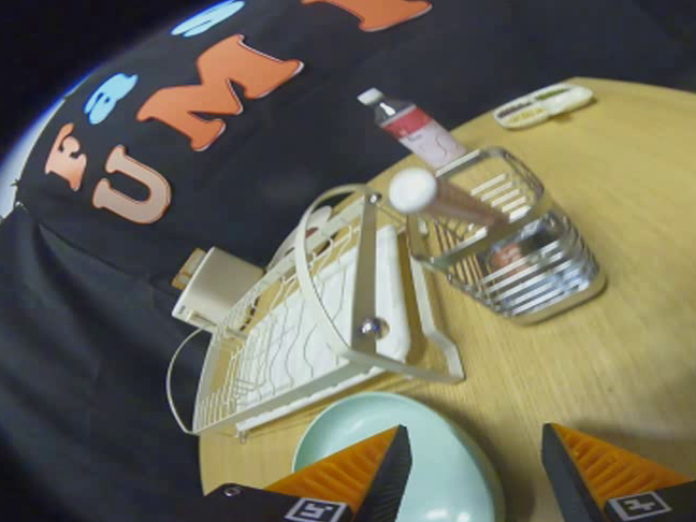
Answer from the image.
How far is the surface at (245,269) from where the picture was taken? Tell me briefly.
Answer:
83.9 centimetres.
Kindly provide the distance between the bottle at (414,125) and the small flat white case at (542,104). Tell me briefly.
Answer:
Roughly 18.9 centimetres in a straight line.
Distance from camera: which is greater, the bottle at (414,125) or the cream box at (215,284)? Answer in a sentence.
Answer:
The cream box is farther.
How far away does the small flat white case at (542,104) sit from the point where this was shot? Tell me briefly.
Answer:
Roughly 38.8 centimetres from the viewpoint.
What's the z-distance of the surface at (272,132) from the camera? Tell me briefly.
Answer:
About 74.7 centimetres from the camera.
Does the surface at (247,459) lie beyond 24 centimetres of the camera? Yes or no?
Answer:
yes
Is the surface at (577,498) or the surface at (390,89) the nearer one? Answer in a sentence.
Answer:
I'd say the surface at (577,498).
Say the depth of the surface at (541,57). Tell me briefly.
Answer:
Somewhere near 53.2 centimetres.
